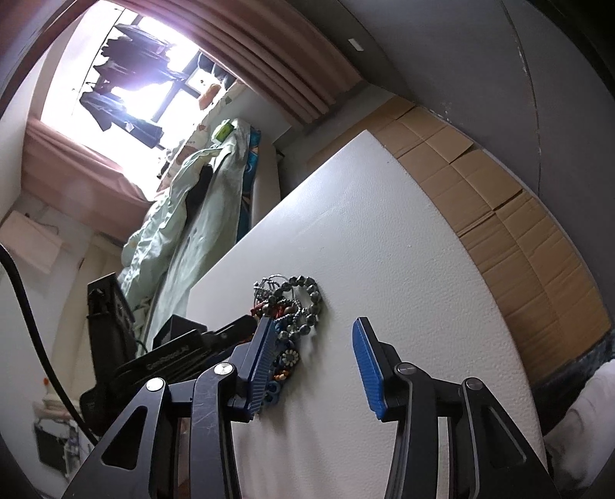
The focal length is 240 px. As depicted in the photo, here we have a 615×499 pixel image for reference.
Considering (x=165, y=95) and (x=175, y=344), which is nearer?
(x=175, y=344)

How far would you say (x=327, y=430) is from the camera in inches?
5.38

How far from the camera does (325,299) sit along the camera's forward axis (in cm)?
19.3

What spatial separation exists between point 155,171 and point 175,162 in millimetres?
851

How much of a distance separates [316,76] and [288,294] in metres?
1.53

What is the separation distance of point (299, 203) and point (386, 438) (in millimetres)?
256

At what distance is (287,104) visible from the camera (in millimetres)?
1278

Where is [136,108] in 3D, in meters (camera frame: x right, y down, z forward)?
(-1.851, -1.651, 1.581)

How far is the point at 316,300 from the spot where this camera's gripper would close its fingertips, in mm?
65

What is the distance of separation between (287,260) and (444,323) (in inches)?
6.77

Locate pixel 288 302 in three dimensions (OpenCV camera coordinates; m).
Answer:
(-0.021, 0.035, 0.216)

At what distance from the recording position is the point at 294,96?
1222 mm

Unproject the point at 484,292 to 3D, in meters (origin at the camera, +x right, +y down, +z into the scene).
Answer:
(0.096, 0.016, 0.105)

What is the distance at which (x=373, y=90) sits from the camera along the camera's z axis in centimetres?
117.7

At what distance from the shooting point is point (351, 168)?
0.776 feet

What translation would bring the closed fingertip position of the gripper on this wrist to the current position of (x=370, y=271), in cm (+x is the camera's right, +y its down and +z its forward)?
(4.3, -3.1, 4.3)

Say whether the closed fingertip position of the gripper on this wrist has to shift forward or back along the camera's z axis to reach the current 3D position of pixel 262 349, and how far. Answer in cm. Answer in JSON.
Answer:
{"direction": "back", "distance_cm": 3.8}

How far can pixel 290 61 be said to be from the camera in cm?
103.6

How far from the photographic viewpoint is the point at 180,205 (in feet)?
2.39

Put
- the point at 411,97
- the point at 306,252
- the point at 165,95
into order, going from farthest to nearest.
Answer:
the point at 165,95 > the point at 411,97 > the point at 306,252

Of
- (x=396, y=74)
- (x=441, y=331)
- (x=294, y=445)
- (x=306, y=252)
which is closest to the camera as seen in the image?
(x=441, y=331)

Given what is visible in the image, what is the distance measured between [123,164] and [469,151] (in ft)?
8.29

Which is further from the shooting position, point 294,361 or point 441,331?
point 294,361

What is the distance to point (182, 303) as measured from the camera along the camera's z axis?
1.527ft

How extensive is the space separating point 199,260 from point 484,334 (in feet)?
1.88

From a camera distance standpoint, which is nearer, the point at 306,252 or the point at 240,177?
the point at 306,252

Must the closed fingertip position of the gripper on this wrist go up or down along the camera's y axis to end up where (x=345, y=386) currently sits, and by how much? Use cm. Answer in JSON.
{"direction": "down", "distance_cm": 4.7}
